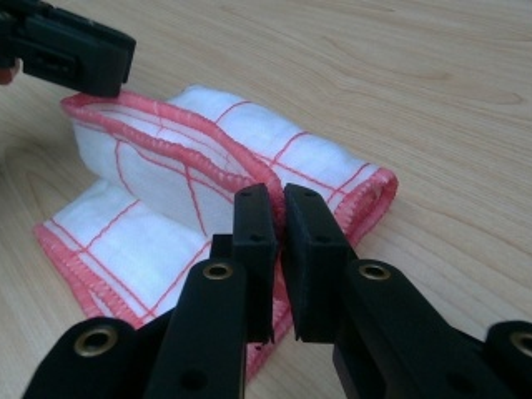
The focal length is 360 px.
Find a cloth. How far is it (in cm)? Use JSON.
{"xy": [173, 153], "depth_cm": 15.8}
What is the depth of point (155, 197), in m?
0.180
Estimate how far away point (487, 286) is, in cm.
14.5
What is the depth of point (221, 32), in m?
0.311
